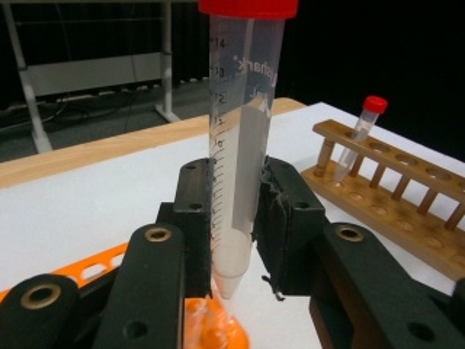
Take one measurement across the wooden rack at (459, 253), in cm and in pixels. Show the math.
Actual span ≈ 9.0 cm
Edges: (397, 242), (431, 163)
Span in the image = √((431 − 397)² + (242 − 163)²) = 86 px
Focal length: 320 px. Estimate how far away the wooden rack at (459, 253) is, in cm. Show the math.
Depth = focal length × actual span / span in the image = 320 × 9.0 / 86 = 33.5 cm
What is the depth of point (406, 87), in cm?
102.5
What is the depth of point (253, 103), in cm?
7.1
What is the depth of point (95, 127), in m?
1.85
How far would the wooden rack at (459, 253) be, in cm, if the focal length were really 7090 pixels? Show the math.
Depth = focal length × actual span / span in the image = 7090 × 9.0 / 86 = 742.0 cm
